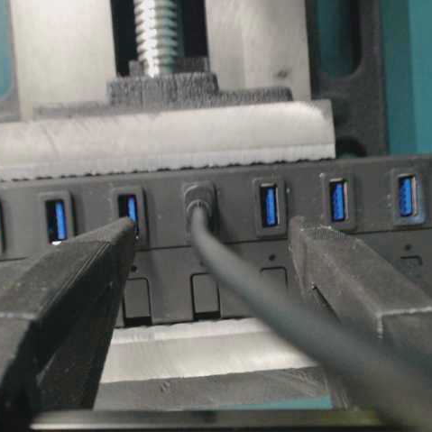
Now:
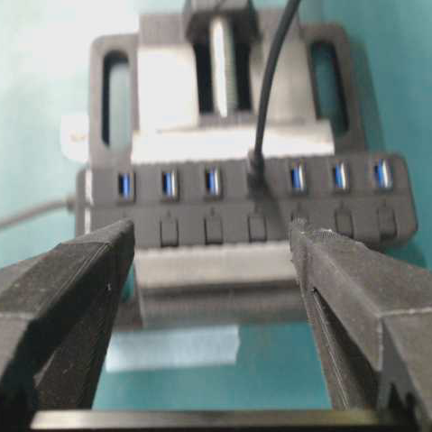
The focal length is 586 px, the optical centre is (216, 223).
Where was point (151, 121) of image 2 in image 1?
[36, 67]
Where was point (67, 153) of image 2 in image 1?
out of view
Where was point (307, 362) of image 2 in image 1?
[277, 405]
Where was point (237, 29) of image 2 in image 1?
out of view
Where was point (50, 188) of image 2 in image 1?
out of view
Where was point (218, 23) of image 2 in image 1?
out of view
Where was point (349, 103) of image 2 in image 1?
[364, 14]
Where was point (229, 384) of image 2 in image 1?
out of view
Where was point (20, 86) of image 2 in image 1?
out of view
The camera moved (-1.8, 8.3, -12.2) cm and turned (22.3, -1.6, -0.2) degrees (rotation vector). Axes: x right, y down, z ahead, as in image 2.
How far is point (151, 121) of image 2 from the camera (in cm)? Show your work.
Match in image 1: (36, 67)
Lens distortion: small
Without the rotation = (36, 67) rotated by (-22.3, 1.6, 0.2) degrees = (58, 299)
Shift in y = 299 - 121 = 178 px
Pixels from centre = 299 - 223 = 76 px
Depth = (focal length * move down - pixels from centre * move ahead) / shift = (586 * 8.3 - 76 * (-12.2)) / 178 = (4863.8 - (-927.2)) / 178 = 5791 / 178 = 32.5 cm
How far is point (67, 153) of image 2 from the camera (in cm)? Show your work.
Match in image 1: out of view, so can't triangulate
Depth: about 34.9 cm
